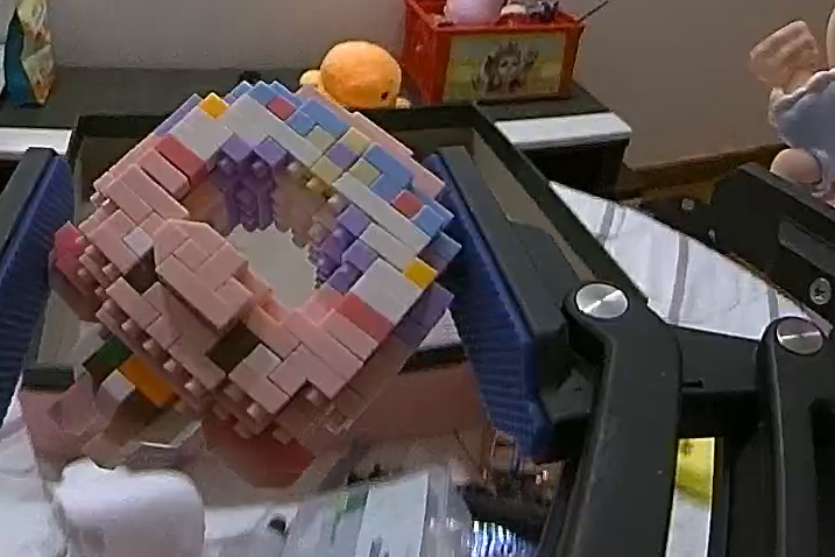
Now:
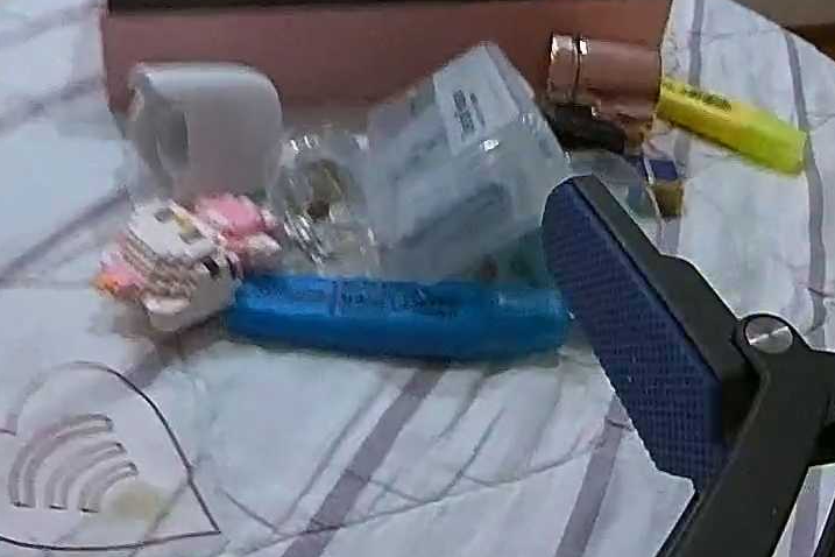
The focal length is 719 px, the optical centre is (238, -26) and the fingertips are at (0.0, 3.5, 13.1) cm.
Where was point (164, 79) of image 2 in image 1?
[80, 503]
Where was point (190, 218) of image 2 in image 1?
out of view
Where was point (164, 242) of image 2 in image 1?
out of view
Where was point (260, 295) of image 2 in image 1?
out of view
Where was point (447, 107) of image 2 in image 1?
out of view
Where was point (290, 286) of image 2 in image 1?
out of view
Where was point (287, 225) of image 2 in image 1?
out of view
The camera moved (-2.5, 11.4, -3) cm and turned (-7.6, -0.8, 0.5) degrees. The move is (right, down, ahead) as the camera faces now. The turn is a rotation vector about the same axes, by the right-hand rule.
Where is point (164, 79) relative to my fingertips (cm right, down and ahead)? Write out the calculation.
Same point in image 1: (80, 503)
Lens distortion: too large to triangulate
Depth ≈ 23.6 cm
Right of the camera = (x - centre x) * depth / focal length = (164 - 238) * 23.6 / 719 = -2.4 cm
Down from the camera = (y - centre y) * depth / focal length = (79 - (-26)) * 23.6 / 719 = 3.4 cm
From the fingertips = (right, down, depth) - fingertips = (-2.4, 3.4, 23.6) - (0.0, 3.5, 13.1) = (-2.4, -0.1, 10.5) cm
Between the fingers? no
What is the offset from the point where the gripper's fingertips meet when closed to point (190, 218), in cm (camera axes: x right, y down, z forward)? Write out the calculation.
Same point in image 1: out of view, so can't triangulate
Depth ≈ 20.7 cm
Right of the camera ≈ -1.5 cm
Down from the camera ≈ 7.3 cm
From the fingertips = (right, down, depth) - fingertips = (-1.5, 7.3, 20.7) - (0.0, 3.5, 13.1) = (-1.5, 3.8, 7.6) cm
Between the fingers? no
